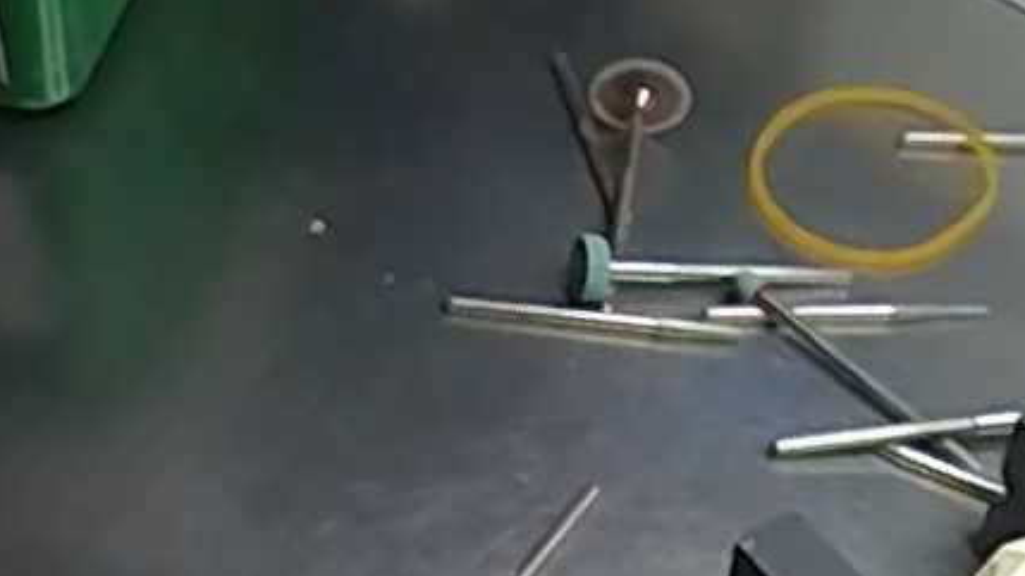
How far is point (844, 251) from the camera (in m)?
0.239
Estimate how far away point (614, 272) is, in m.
0.217
